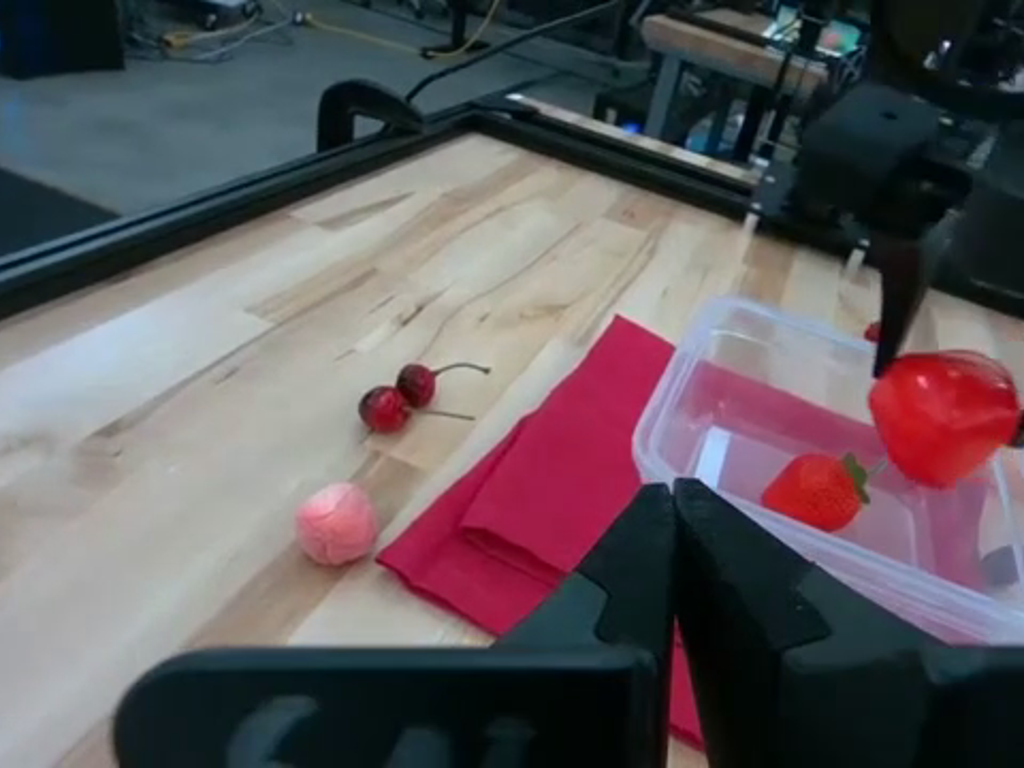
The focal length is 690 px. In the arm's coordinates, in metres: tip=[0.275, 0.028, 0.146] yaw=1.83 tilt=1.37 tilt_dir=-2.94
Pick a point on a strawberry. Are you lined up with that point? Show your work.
Strawberry: pixel (818, 489)
Where the gripper would land if lowered vertically: below the picture
Error right in the picture ≈ 0.117 m
Error up in the picture ≈ 0.159 m
Picture right, in the arm's axes = (cos(yaw), sin(yaw)) = (cos(1.83), sin(1.83)) = (-0.256, 0.967)
Picture up, in the arm's axes = (-sin(yaw), cos(yaw)) = (-0.967, -0.256)
Move = error right × picture right + error up × picture up = 0.117 × (-0.256, 0.967) + 0.159 × (-0.967, -0.256) = (-0.184, 0.072) m
Goal = tip + move = (0.275, 0.028) + (-0.184, 0.072) = (0.091, 0.100) m
Length of the move = √((-0.184)² + 0.072²) = 0.198 m
Lined up (within 0.02 m)? 0.198 ≥ 0.02, so no
